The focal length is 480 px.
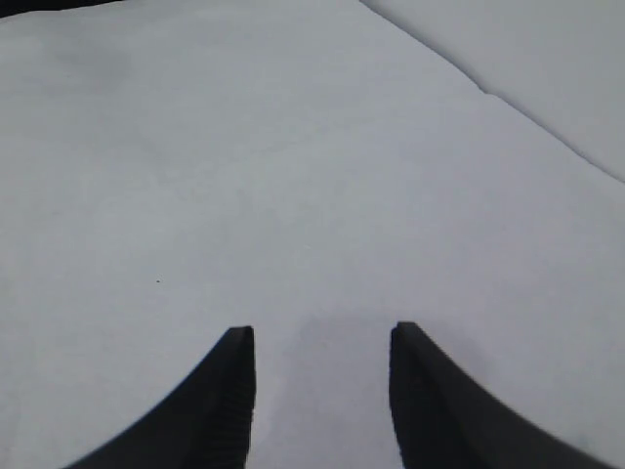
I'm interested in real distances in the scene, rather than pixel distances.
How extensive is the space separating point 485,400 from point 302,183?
245 mm

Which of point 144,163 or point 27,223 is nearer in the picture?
point 27,223

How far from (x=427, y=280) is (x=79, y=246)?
19.9cm

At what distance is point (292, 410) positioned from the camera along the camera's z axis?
21.8 centimetres

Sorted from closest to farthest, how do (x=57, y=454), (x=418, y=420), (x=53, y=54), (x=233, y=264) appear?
(x=418, y=420)
(x=57, y=454)
(x=233, y=264)
(x=53, y=54)

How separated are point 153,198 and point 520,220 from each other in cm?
23.2

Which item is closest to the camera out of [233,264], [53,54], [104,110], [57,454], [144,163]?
[57,454]

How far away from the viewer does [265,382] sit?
0.23 metres

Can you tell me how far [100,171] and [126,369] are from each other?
5.84 inches

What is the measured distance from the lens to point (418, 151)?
0.35 m

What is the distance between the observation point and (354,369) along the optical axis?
23.3 centimetres

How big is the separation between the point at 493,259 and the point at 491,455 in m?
0.23

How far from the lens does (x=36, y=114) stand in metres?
0.36

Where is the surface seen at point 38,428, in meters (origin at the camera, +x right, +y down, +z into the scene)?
(-0.121, 0.093, 0.210)

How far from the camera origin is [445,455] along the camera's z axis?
7.7 centimetres

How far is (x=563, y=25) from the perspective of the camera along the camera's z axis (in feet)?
0.98

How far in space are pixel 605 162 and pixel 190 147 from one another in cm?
27.8

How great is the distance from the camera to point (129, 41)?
44.2 centimetres

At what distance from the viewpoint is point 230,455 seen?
9.6 cm

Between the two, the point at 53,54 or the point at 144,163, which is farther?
the point at 53,54

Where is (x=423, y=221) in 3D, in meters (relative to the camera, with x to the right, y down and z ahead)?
(0.066, 0.005, 0.301)

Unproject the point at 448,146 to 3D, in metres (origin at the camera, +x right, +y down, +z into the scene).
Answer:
(0.096, -0.049, 0.353)

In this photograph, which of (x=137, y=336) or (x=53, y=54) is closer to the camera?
(x=137, y=336)
